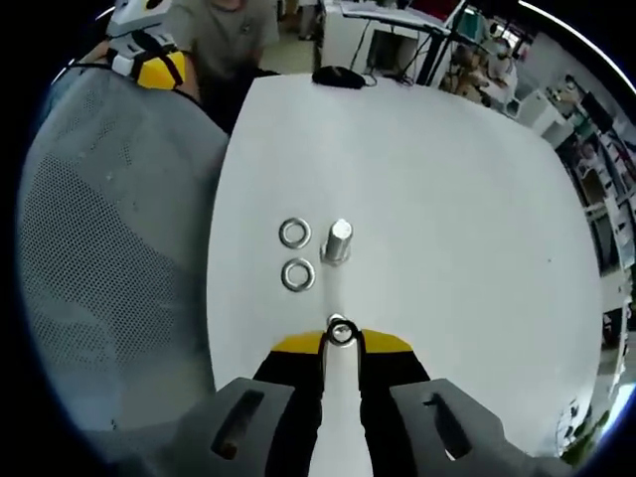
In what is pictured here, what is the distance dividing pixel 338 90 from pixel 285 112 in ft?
0.427

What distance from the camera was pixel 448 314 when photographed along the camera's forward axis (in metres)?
0.213

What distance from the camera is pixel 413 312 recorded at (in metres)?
0.213

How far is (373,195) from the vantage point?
0.862ft

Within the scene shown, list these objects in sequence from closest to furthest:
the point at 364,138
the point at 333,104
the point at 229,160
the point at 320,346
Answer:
the point at 320,346, the point at 229,160, the point at 364,138, the point at 333,104

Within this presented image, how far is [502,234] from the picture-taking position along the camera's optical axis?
26.3 cm

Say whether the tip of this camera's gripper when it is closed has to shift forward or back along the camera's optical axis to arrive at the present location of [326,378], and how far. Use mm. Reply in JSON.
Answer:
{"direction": "forward", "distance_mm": 57}

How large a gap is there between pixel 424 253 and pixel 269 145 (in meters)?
0.263

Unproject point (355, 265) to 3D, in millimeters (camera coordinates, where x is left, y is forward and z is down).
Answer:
(-27, 227, 29)

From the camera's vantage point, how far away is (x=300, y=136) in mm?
294

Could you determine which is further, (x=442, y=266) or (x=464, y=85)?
(x=464, y=85)

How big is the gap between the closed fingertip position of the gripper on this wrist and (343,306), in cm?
8.5

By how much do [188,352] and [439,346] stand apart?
30.1 centimetres

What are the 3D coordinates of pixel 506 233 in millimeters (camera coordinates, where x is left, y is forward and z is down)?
(-296, 265, -11)

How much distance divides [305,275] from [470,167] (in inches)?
13.31

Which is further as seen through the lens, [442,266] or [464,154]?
[464,154]

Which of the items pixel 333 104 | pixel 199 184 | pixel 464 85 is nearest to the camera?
pixel 199 184

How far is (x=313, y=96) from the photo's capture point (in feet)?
1.112

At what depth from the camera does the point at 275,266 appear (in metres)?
0.222

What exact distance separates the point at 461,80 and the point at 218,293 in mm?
2279

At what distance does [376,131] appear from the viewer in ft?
1.016

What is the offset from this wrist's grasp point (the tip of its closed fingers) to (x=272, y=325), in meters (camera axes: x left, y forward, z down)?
(0.071, 0.072, 0.034)

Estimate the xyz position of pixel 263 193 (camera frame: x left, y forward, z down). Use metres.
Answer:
(0.085, 0.253, -0.059)

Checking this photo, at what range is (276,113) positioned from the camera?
1.034 ft

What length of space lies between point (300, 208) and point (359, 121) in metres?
0.195

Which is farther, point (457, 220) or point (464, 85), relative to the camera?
point (464, 85)

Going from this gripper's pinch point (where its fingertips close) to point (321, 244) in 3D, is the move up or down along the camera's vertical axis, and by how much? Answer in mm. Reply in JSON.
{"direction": "up", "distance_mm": 49}
